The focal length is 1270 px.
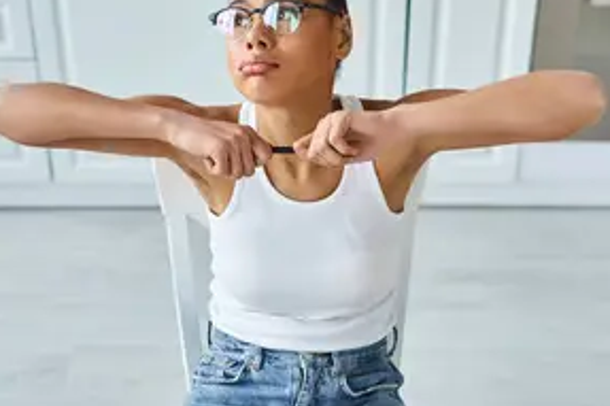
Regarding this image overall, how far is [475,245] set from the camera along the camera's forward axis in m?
3.07

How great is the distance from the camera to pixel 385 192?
1621 millimetres

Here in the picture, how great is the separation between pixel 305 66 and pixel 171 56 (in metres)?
1.44

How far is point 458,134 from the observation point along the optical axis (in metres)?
1.58

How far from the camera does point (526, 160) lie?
3.10m

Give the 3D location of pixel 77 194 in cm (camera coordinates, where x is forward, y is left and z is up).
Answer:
(318, 57, 2)

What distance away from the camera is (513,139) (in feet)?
5.25

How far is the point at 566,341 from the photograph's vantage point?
2766 mm

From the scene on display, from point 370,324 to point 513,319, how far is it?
1216 millimetres

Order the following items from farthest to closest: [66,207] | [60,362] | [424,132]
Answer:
[66,207], [60,362], [424,132]

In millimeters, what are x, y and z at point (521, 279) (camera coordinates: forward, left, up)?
(2954, -501, -177)

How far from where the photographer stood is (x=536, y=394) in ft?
8.59

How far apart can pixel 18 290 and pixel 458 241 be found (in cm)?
105

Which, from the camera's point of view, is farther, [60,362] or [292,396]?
[60,362]

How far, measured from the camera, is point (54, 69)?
2.97 m

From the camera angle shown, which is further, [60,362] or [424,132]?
[60,362]

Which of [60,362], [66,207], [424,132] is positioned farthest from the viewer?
[66,207]

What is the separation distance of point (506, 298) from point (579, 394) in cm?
34

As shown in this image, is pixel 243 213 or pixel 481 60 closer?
pixel 243 213

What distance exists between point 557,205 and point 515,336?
529 millimetres

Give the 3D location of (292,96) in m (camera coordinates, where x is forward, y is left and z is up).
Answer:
(1.56, 0.02, 0.13)

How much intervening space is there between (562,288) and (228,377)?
1.43 meters

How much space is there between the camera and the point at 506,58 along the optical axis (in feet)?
9.64
